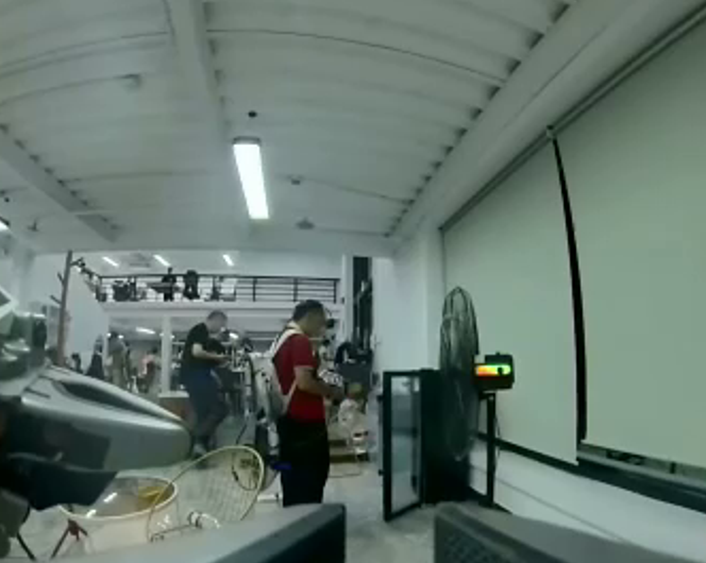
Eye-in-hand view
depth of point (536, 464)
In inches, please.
68.4 inches
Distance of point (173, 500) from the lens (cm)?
126.2 centimeters
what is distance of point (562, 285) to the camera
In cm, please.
168.8 centimeters
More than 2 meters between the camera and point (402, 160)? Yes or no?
yes
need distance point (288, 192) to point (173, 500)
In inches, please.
116.7 inches
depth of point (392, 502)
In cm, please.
186.8 centimeters
